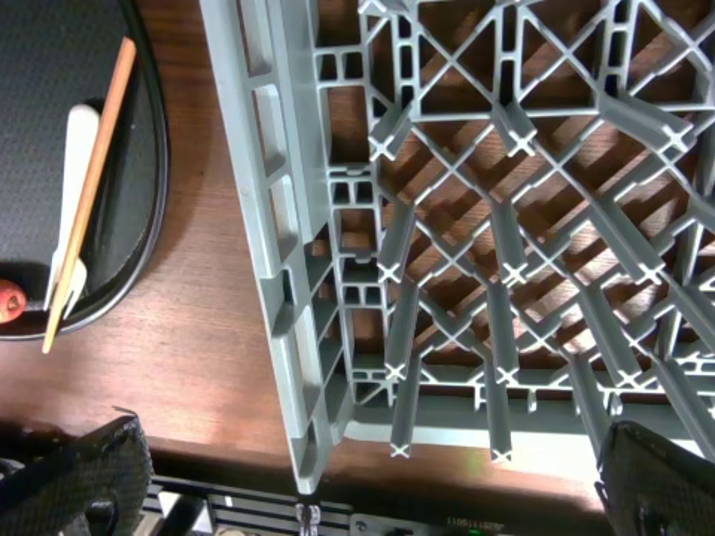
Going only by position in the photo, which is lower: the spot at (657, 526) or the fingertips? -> the spot at (657, 526)
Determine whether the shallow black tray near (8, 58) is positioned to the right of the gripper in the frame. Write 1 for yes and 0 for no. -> 0
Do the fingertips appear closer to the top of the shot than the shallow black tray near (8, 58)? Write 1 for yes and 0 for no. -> 0
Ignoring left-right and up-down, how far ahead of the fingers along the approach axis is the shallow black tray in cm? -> 24.1
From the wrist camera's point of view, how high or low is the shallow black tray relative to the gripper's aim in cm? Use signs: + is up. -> 6.6
